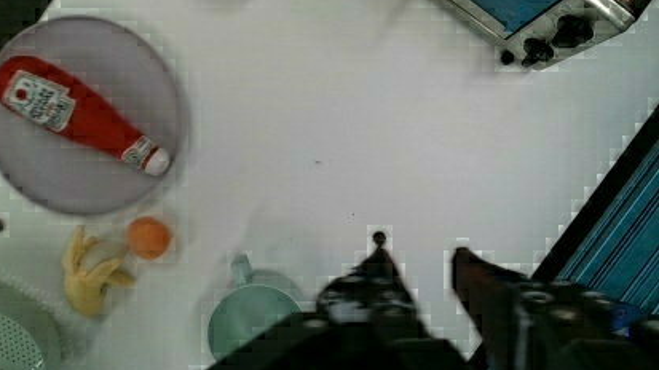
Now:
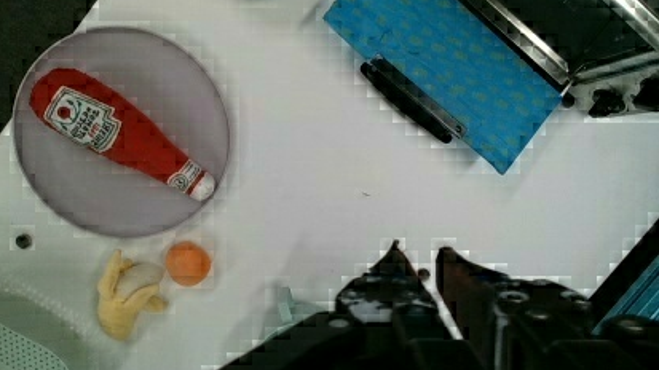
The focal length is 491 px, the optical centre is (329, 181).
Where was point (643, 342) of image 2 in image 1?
on the gripper
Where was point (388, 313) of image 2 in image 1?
on the gripper
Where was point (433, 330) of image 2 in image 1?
on the gripper
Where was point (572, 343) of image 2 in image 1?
on the gripper
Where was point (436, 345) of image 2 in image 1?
on the gripper
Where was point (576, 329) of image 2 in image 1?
on the gripper
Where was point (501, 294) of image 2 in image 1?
on the gripper
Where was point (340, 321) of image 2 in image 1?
on the gripper
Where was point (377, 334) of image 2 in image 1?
on the gripper
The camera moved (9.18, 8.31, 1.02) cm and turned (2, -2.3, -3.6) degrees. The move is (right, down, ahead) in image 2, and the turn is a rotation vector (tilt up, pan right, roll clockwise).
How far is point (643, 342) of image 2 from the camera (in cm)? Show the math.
Same point in image 1: it moves with the camera, so can't triangulate
Estimated depth ≈ 9.8 cm
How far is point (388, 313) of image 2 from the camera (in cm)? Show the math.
Same point in image 1: it moves with the camera, so can't triangulate
Estimated depth ≈ 11.7 cm
